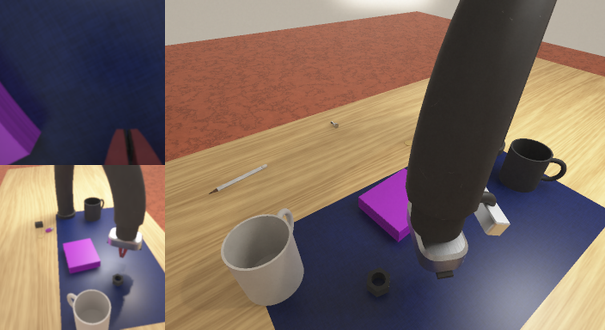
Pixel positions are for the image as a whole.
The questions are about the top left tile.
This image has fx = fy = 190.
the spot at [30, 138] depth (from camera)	14 centimeters
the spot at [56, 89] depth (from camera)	14 centimeters
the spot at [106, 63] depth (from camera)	12 centimeters
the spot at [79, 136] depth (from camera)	15 centimeters
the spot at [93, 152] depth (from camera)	15 centimeters
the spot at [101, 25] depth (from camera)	12 centimeters
